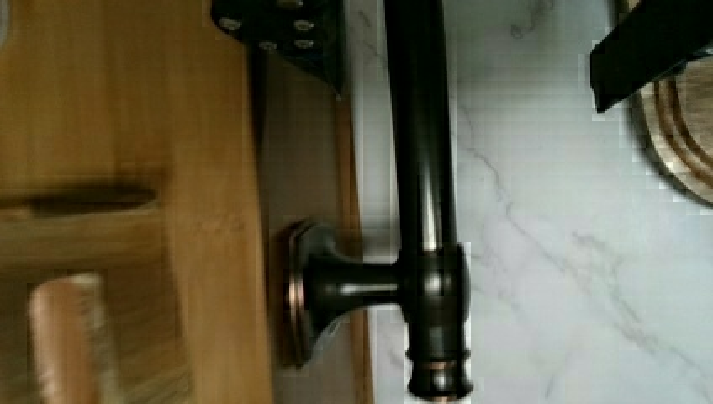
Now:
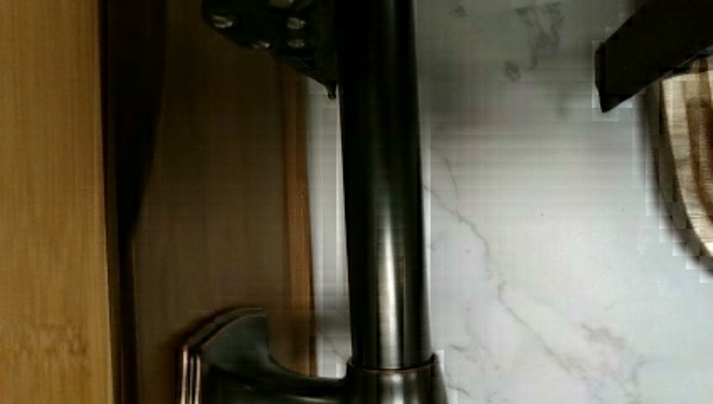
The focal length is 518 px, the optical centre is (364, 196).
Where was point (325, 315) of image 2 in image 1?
[368, 235]
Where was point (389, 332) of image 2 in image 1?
[428, 225]
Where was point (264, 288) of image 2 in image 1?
[328, 209]
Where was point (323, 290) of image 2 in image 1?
[367, 214]
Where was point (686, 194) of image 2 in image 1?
[652, 127]
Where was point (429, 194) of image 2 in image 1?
[450, 136]
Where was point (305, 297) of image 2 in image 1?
[355, 219]
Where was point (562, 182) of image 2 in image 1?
[557, 122]
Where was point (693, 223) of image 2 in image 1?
[657, 149]
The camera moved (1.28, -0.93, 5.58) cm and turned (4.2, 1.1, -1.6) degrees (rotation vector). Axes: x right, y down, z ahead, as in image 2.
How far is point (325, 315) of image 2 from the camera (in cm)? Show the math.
Match in image 1: (368, 235)
Lens distortion: small
Without the rotation = (368, 235) rotated by (-4.2, -1.1, 1.6) degrees = (356, 273)
Parallax in y = 273 - 315 = -42 px
Pixels from centre = 273 - 196 = 77 px
Depth = (focal length * move down - pixels from centre * move ahead) / parallax = (518 * (-0.93) - 77 * 5.58) / (-42) = (-481.74 - 429.66) / (-42) = -911.4 / (-42) = 21.7 cm
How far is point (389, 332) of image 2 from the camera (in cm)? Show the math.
Match in image 1: (428, 225)
Lens distortion: small
Without the rotation = (428, 225) rotated by (-4.2, -1.1, 1.6) degrees = (417, 265)
Parallax in y = 265 - 332 = -67 px
Pixels from centre = 265 - 196 = 69 px
Depth = (focal length * move down - pixels from centre * move ahead) / parallax = (518 * (-0.93) - 69 * 5.58) / (-67) = (-481.74 - 385.02) / (-67) = -866.76 / (-67) = 12.9 cm
